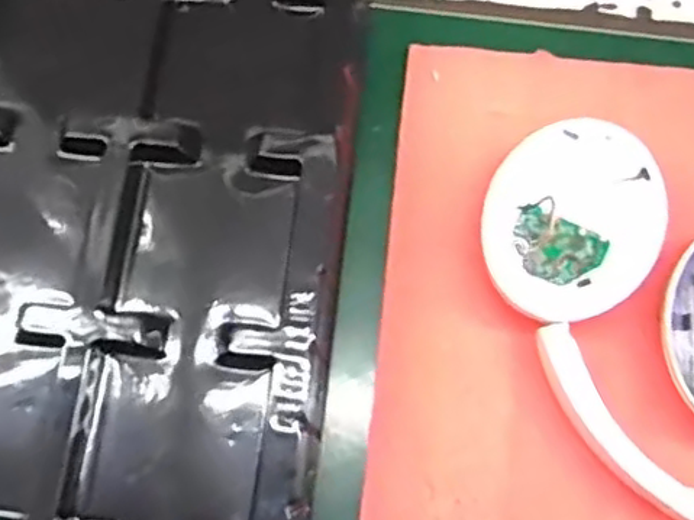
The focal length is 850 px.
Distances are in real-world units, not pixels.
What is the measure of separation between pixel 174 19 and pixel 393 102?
115mm

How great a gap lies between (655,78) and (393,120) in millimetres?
137

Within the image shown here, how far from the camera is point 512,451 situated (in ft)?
1.254

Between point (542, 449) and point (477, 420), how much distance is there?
3.2cm

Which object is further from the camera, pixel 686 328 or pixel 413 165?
pixel 413 165

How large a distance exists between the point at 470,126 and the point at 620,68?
0.084m

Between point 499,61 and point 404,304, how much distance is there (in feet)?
0.451

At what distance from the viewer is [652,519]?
0.366 m

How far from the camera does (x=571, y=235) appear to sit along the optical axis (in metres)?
0.400

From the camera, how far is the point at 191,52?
430mm

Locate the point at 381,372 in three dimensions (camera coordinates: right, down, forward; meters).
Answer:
(0.016, 0.052, 0.396)

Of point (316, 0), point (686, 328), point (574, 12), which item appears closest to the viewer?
point (686, 328)

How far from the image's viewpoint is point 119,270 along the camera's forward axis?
1.265 feet

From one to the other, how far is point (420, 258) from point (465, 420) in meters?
0.079

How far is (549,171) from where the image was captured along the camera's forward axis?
0.397 metres

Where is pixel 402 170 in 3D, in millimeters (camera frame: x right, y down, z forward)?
(28, -45, 421)

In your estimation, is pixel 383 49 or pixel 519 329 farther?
pixel 383 49

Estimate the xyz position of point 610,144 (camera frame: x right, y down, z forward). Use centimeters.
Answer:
(12.2, -5.4, 38.9)

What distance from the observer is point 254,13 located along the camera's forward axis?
41.9cm

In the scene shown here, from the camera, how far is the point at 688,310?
0.366 metres

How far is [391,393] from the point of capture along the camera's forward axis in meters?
0.393

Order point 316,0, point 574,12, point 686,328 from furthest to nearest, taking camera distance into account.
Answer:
point 574,12
point 316,0
point 686,328
